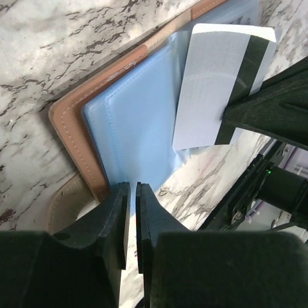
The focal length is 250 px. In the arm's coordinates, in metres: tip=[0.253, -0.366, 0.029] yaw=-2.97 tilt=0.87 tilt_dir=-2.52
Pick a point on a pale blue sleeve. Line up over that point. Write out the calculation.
Pale blue sleeve: pixel (130, 128)
Going straight down, the gripper lands at: (133, 189)
Gap right in the image ≈ 0.001 m
Gap up in the image ≈ 0.037 m
Image right, in the arm's axes = (cos(yaw), sin(yaw)) = (cos(-2.97), sin(-2.97)) = (-0.985, -0.171)
Image up, in the arm's axes = (-sin(yaw), cos(yaw)) = (0.171, -0.985)
Move = gap right · image right + gap up · image up = 0.001 · (-0.985, -0.171) + 0.037 · (0.171, -0.985) = (0.005, -0.037) m
New position = tip + move = (0.253, -0.366) + (0.005, -0.037) = (0.258, -0.403) m
Length of the move = √(0.005² + (-0.037)²) = 0.037 m
Lined up before moving (within 0.02 m)? 0.037 ≥ 0.02, so no
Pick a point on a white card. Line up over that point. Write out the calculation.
White card: pixel (208, 79)
Going straight down, the gripper lands at: (133, 189)
Gap right in the image ≈ 0.059 m
Gap up in the image ≈ 0.054 m
Image right, in the arm's axes = (cos(yaw), sin(yaw)) = (cos(-2.97), sin(-2.97)) = (-0.985, -0.171)
Image up, in the arm's axes = (-sin(yaw), cos(yaw)) = (0.171, -0.985)
Move = gap right · image right + gap up · image up = 0.059 · (-0.985, -0.171) + 0.054 · (0.171, -0.985) = (-0.049, -0.063) m
New position = tip + move = (0.253, -0.366) + (-0.049, -0.063) = (0.204, -0.429) m
Length of the move = √((-0.049)² + (-0.063)²) = 0.080 m
Lined up before moving (within 0.02 m)? 0.080 ≥ 0.02, so no
